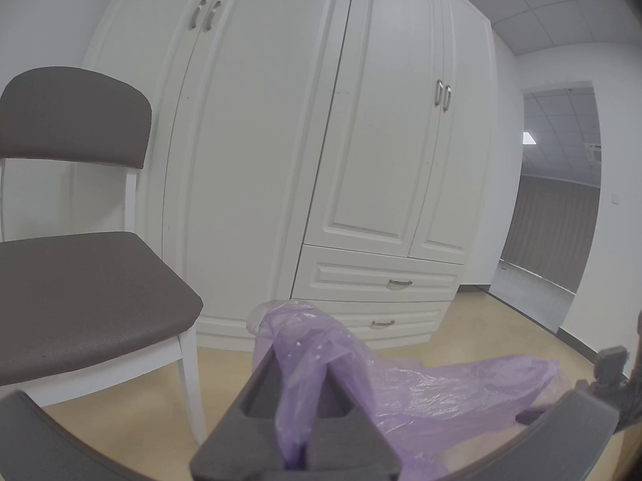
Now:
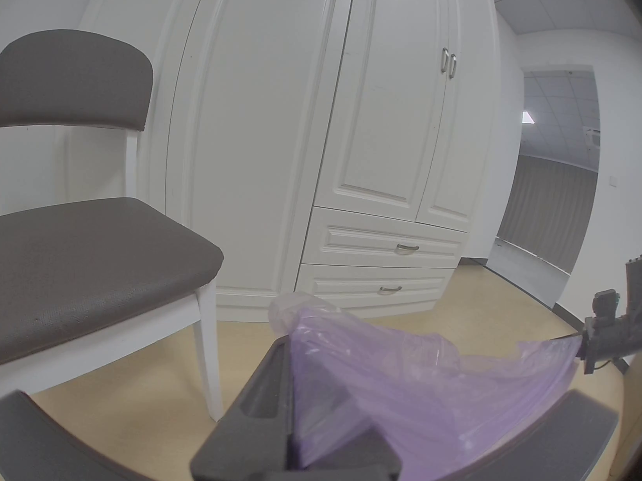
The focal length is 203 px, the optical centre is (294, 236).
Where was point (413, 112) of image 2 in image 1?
[405, 148]
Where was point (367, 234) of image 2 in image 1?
[357, 270]
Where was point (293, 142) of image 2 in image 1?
[283, 183]
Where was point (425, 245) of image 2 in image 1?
[418, 279]
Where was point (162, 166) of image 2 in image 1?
[159, 202]
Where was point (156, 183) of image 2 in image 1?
[154, 217]
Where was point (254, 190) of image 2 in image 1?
[245, 228]
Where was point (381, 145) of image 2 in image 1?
[372, 183]
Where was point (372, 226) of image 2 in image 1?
[363, 263]
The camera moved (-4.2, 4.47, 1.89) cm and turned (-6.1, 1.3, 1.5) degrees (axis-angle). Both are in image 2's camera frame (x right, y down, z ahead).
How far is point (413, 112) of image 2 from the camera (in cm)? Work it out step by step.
Match in image 1: (405, 148)
Lens distortion: too large to triangulate
Depth by eye ~ 51.7 cm
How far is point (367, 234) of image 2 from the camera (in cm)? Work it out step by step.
Match in image 1: (357, 270)
Lens distortion: small
With the camera's turn undone = (357, 270) rotated by (6.1, -1.3, -1.5) degrees = (352, 246)
Shift in x = 352 - 367 = -15 px
Pixels from centre = 352 - 294 = 58 px
Depth = (focal length * move right - pixels from centre * move ahead) / shift = (203 * (-4.2) - 58 * 1.89) / (-15) = (-852.6 - 109.62) / (-15) = -962.22 / (-15) = 64.1 cm
